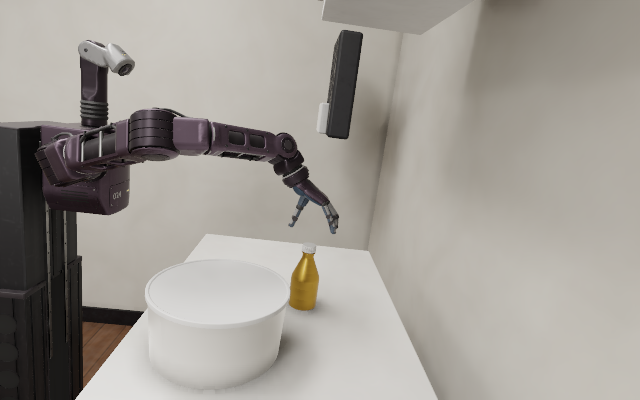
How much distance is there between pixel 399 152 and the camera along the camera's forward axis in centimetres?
191.6

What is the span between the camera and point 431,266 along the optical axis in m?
1.322

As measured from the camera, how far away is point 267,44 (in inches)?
82.96

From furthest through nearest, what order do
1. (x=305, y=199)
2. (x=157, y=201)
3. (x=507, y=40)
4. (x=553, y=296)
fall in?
(x=157, y=201) → (x=507, y=40) → (x=305, y=199) → (x=553, y=296)

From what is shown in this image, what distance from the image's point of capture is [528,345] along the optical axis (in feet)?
2.510

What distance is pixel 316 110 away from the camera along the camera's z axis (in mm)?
2199

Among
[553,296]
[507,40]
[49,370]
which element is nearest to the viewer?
[553,296]

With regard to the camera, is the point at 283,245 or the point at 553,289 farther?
the point at 283,245

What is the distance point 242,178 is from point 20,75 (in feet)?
4.326

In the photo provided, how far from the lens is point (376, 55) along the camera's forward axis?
214.4cm

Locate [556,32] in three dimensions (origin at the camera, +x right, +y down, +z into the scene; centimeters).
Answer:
(49.1, -34.8, 79.1)

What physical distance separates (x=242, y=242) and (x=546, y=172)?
94.2cm

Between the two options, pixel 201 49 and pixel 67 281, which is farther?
pixel 201 49

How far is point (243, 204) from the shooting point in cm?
230.7

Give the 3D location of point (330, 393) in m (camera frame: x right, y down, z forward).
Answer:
(0.018, 0.338, 0.666)

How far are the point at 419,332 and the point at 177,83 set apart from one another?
5.868ft

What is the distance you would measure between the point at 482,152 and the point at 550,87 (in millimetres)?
281

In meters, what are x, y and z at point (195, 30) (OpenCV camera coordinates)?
(-0.679, -0.924, 2.076)

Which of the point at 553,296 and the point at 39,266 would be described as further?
the point at 39,266

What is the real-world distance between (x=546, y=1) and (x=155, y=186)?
2080mm

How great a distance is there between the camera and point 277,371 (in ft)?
2.308

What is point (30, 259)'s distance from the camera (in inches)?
39.01

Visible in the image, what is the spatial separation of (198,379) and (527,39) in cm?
99.9
